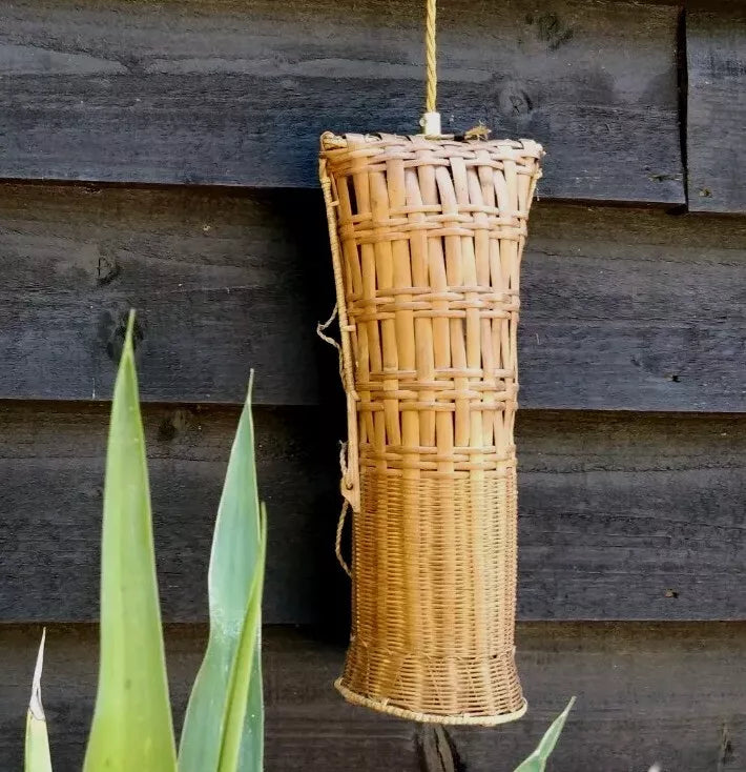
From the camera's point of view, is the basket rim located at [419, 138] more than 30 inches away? Yes
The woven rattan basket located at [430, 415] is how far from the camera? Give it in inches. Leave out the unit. 38.2
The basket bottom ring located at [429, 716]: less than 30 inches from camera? No
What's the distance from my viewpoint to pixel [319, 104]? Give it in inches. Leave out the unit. 43.2
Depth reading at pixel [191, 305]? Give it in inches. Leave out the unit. 43.3
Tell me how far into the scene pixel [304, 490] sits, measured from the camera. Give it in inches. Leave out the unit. 44.0
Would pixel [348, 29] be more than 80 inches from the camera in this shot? No
